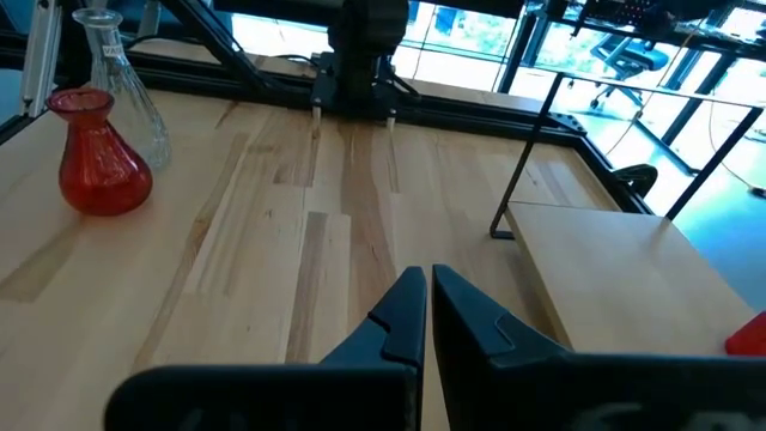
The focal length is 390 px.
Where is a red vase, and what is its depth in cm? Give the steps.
Location: (104, 174)
Edges: (91, 88), (110, 215)
Span in pixels = √((110 − 91)² + (215 − 88)²) = 128 px
Actual span ≈ 10.7 cm
Depth = focal length × actual span / span in pixels = 390 × 10.7 / 128 = 32.6 cm
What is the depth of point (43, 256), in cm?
30.6
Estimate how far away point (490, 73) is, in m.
3.271
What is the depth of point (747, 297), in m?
1.788
